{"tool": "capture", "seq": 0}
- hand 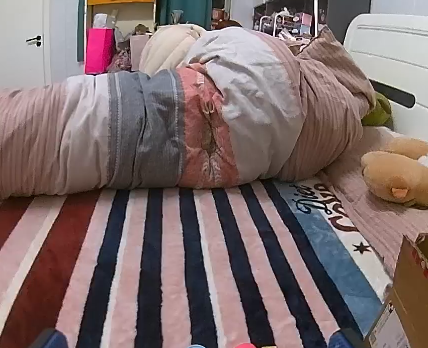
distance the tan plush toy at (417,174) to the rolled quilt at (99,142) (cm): 64
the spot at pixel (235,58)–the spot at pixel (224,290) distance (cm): 46
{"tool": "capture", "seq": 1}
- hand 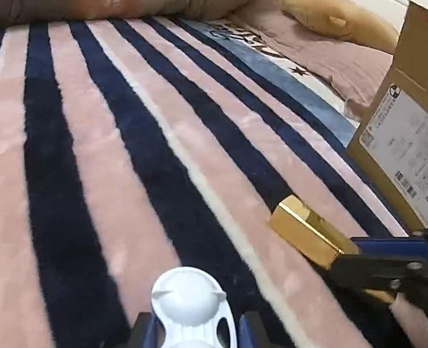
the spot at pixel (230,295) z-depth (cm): 14
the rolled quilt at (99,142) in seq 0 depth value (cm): 57
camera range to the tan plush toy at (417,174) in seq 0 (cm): 53
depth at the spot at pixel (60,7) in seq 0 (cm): 246
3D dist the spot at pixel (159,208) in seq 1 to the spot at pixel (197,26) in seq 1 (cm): 52
